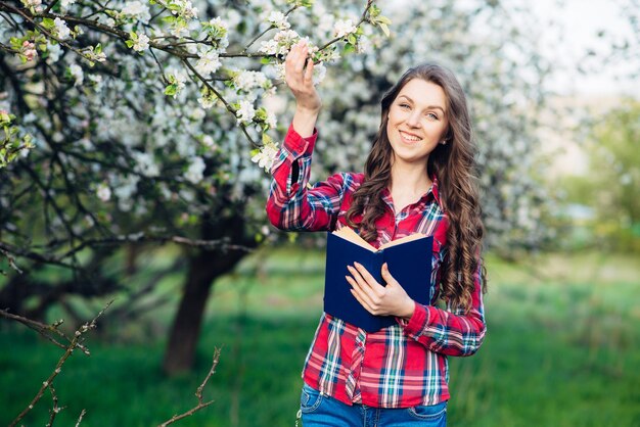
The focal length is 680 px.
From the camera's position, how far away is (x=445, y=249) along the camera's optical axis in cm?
226

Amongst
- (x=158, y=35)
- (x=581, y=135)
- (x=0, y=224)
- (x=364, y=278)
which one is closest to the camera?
(x=364, y=278)

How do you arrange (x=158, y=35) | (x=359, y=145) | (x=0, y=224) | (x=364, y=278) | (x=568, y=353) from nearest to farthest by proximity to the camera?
(x=364, y=278) → (x=158, y=35) → (x=0, y=224) → (x=359, y=145) → (x=568, y=353)

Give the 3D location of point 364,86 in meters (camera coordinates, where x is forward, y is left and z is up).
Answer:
(5.50, -0.36, 1.03)

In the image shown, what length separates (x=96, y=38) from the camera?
3189 millimetres

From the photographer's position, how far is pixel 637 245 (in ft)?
69.7

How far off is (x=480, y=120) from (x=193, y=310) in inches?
119

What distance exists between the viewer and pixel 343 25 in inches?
79.5

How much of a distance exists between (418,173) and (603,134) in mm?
6161

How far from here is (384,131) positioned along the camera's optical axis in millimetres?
2379

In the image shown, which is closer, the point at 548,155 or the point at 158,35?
the point at 158,35

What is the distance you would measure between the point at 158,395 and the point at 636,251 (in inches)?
774

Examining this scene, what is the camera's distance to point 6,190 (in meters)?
3.52

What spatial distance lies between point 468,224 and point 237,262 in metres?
3.73

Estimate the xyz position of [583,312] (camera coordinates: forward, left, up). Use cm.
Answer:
(1145, -443, -166)

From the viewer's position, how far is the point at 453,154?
234 cm

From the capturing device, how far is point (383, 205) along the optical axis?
7.36 ft

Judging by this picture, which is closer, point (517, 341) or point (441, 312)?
point (441, 312)

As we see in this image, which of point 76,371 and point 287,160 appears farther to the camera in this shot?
point 76,371

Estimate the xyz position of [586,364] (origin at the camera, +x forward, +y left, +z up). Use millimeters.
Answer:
(7641, -2992, -1694)

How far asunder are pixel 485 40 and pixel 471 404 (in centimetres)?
321

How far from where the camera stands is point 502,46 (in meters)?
6.20

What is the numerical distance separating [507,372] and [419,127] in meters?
5.45
